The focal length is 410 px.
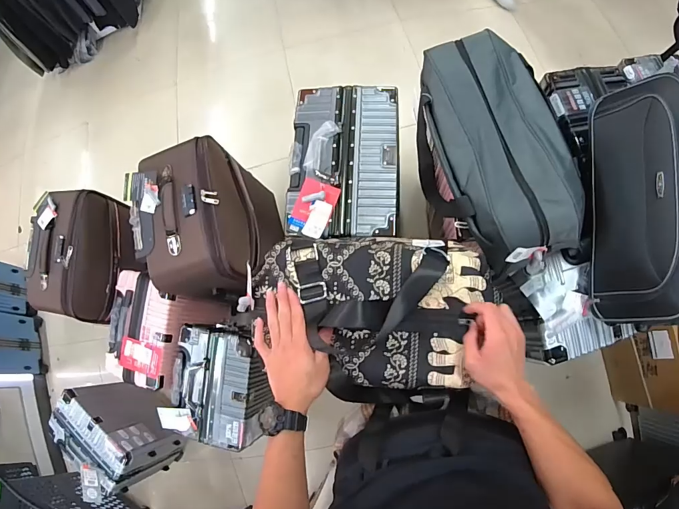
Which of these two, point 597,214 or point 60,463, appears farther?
point 60,463

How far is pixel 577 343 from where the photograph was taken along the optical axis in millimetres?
831

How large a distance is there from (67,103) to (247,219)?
1779mm

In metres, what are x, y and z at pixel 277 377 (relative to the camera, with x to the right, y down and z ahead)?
(-0.093, 0.184, 0.593)

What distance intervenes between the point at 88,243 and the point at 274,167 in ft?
2.870

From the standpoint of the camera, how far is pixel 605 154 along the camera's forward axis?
2.408 feet

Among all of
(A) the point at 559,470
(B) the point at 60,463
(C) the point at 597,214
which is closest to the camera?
(A) the point at 559,470

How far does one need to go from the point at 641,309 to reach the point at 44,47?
2.873m

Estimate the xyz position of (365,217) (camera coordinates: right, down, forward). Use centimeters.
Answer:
(6.0, -8.6, 95.9)

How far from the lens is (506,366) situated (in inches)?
20.40

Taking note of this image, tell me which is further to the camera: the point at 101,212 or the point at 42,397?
the point at 42,397

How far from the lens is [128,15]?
1.840 meters

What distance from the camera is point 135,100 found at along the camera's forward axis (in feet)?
6.187

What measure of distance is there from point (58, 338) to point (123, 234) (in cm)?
90.9

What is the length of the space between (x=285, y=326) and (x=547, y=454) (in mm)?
419

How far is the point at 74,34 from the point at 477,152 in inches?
90.92

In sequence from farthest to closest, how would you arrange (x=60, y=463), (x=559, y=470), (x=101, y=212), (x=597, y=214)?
(x=60, y=463)
(x=101, y=212)
(x=597, y=214)
(x=559, y=470)

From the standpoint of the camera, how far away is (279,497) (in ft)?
1.537

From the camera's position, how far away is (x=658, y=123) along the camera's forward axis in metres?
0.564

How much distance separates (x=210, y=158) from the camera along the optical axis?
3.330 feet

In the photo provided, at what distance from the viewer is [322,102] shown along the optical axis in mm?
1012

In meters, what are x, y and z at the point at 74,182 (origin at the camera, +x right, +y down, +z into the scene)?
(-1.404, -0.336, 1.816)
